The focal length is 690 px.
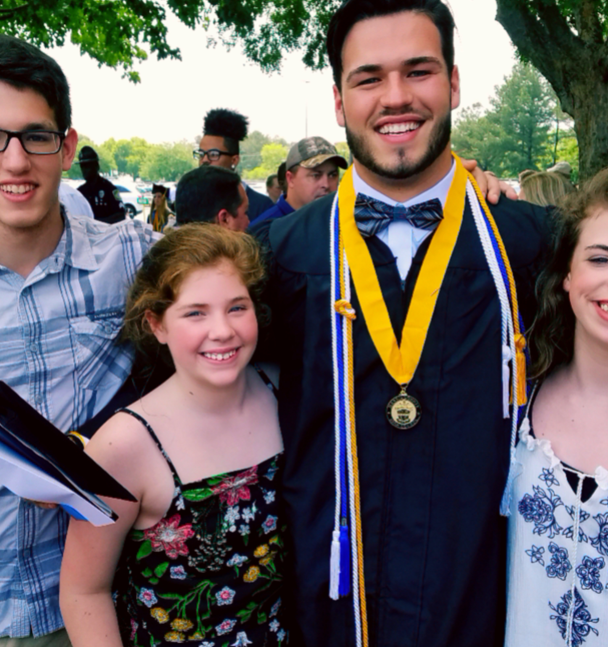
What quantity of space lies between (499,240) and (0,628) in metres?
1.68

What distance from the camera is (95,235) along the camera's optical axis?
206 centimetres

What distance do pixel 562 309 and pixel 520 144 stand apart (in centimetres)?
7572

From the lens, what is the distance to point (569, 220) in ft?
6.05

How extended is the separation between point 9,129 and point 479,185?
1287mm

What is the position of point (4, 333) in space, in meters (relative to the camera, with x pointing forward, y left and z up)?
(1.79, 0.77, -0.03)

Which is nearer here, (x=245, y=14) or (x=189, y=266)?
(x=189, y=266)

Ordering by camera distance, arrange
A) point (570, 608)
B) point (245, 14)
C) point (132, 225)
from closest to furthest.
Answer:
point (570, 608) < point (132, 225) < point (245, 14)

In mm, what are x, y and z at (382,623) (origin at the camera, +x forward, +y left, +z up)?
(1743, -199, -763)

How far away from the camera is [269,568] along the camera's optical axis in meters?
1.80

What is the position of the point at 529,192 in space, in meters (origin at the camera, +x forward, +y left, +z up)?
(3.65, -1.17, 0.68)

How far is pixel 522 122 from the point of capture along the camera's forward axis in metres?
72.3

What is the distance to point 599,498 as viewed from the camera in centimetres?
160

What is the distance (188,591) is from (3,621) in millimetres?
533

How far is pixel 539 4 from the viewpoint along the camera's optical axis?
791 cm

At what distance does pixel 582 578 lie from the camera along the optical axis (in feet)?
5.29

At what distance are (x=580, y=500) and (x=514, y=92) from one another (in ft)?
261

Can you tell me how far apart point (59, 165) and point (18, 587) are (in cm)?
112

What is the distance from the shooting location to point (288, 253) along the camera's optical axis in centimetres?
202

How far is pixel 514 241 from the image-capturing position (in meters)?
1.93

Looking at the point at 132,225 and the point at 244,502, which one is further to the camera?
the point at 132,225

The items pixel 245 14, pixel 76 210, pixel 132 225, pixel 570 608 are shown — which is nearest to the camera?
pixel 570 608

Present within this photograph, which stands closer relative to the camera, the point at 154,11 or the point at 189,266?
the point at 189,266
